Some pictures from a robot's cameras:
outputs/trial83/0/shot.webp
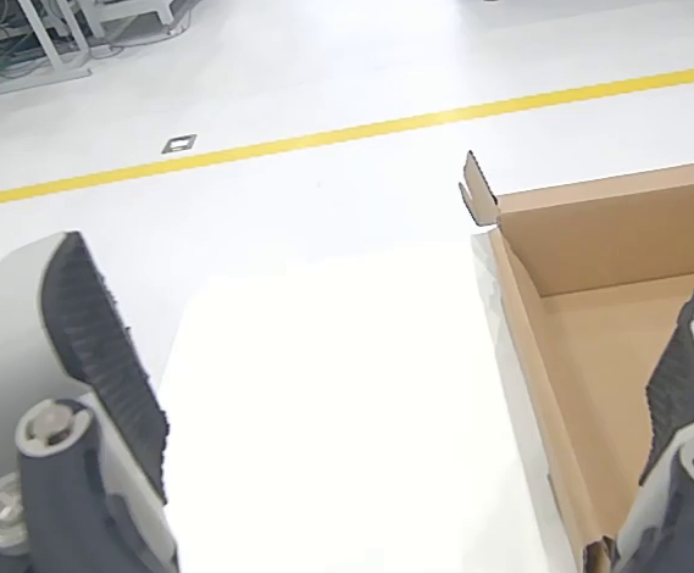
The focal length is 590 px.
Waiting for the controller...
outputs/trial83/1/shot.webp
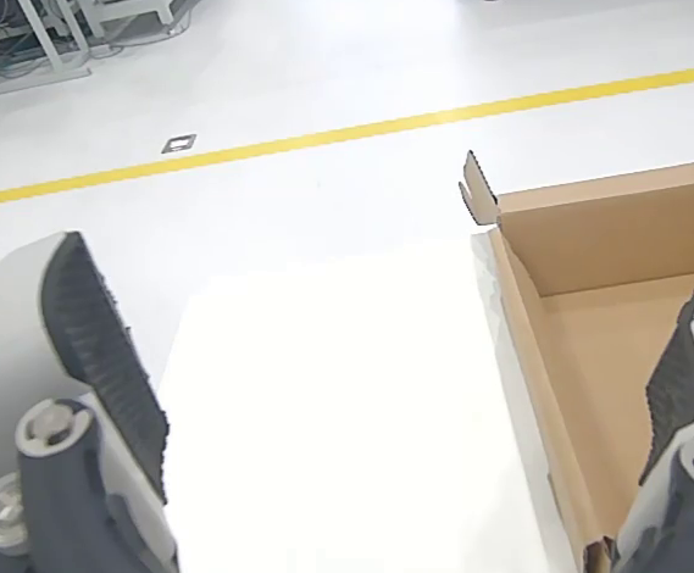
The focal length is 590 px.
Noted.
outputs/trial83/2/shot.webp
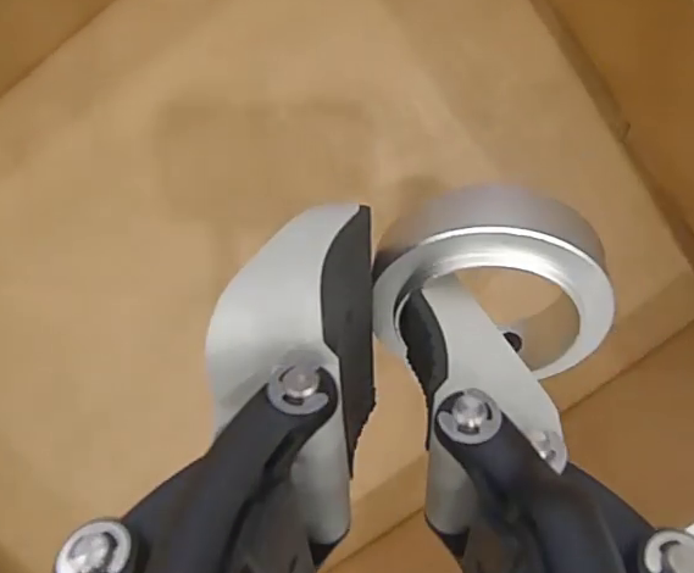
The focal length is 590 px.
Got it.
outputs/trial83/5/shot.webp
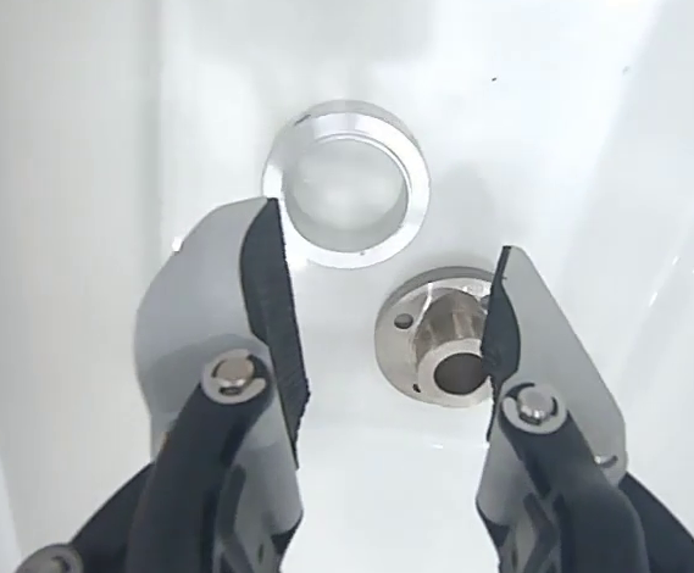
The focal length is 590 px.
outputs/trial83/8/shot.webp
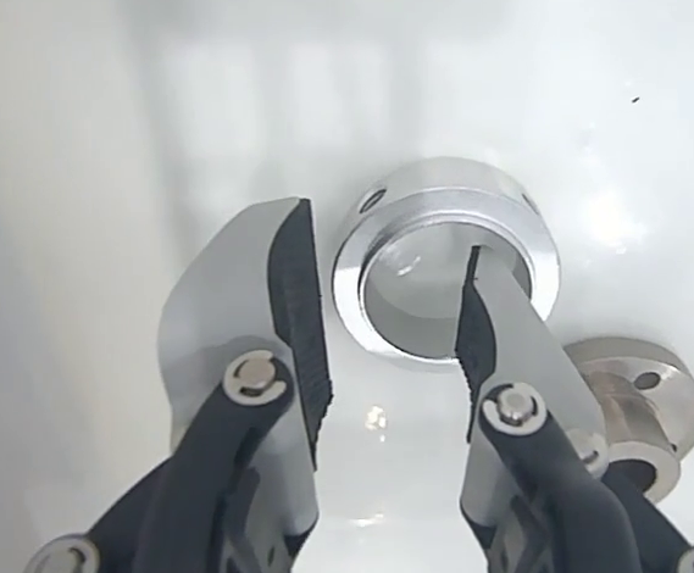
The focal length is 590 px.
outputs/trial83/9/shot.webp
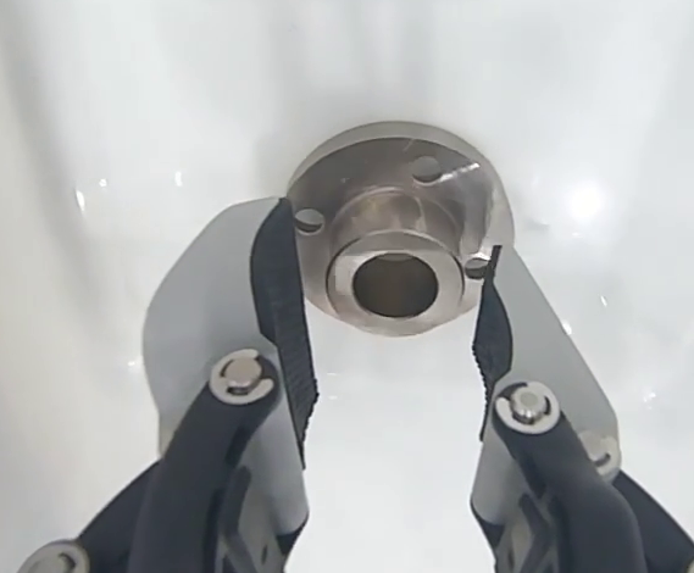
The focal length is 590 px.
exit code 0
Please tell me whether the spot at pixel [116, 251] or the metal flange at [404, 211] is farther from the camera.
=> The spot at pixel [116, 251]
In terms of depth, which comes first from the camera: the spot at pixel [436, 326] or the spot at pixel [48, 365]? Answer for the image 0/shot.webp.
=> The spot at pixel [48, 365]
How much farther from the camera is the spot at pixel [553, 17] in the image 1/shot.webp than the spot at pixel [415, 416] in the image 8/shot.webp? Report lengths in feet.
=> 7.6 feet
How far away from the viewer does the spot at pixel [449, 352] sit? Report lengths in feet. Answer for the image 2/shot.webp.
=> 0.3 feet
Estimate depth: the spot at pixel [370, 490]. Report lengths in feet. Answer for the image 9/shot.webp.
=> 0.7 feet
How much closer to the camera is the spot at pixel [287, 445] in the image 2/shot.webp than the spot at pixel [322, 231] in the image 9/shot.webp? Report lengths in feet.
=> 0.2 feet
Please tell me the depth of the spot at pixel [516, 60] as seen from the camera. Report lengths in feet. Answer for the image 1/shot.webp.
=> 7.4 feet
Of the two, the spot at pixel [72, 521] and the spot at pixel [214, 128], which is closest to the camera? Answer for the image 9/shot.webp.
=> The spot at pixel [214, 128]
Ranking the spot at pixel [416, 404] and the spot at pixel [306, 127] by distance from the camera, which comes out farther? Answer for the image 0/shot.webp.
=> The spot at pixel [306, 127]
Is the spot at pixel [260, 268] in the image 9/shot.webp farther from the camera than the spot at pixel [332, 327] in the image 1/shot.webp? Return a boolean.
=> False
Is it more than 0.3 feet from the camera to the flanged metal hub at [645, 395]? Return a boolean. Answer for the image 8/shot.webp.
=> True
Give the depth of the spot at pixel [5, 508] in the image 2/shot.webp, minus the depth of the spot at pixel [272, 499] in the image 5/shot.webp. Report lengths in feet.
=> 0.4 feet
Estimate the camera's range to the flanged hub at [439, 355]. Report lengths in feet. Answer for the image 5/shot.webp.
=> 0.6 feet
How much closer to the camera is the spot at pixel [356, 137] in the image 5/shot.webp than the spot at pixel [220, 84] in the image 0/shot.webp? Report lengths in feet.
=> 8.3 feet
